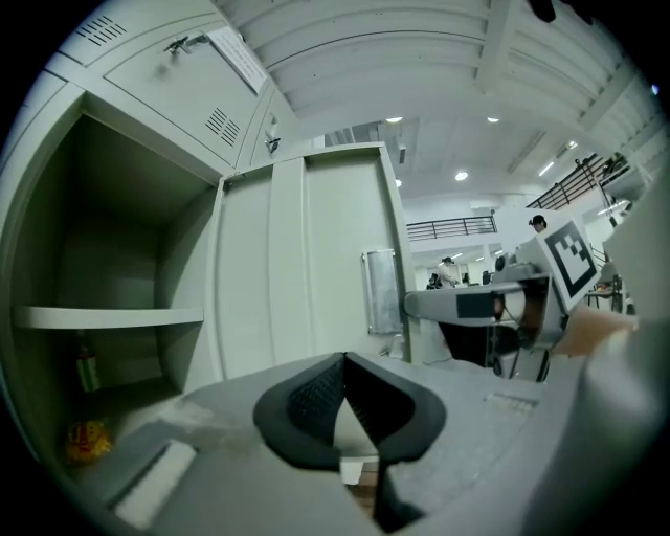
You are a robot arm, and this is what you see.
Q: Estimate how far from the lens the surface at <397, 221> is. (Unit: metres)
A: Roughly 0.161 meters from the viewpoint.
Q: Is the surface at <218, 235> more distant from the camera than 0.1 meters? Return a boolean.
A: true
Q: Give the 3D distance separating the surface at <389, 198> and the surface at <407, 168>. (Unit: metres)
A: Close to 5.948 meters.
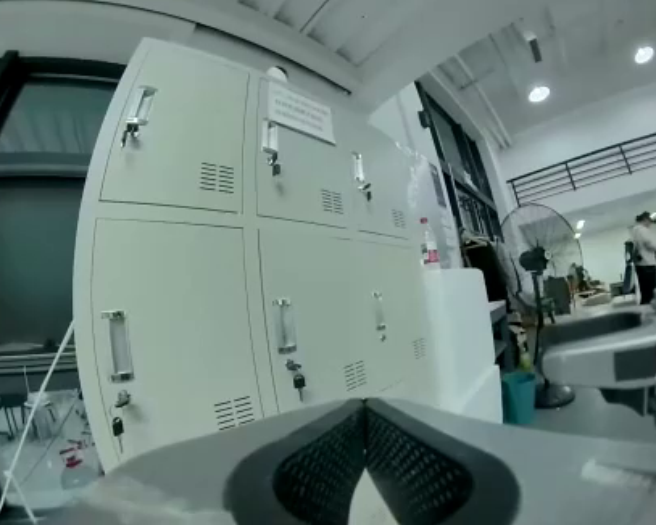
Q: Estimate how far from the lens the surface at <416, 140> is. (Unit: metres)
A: Roughly 2.067 meters from the viewpoint.
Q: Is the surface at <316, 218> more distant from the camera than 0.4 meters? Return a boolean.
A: true
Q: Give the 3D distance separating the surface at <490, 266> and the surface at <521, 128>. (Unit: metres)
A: Close to 5.501 meters.
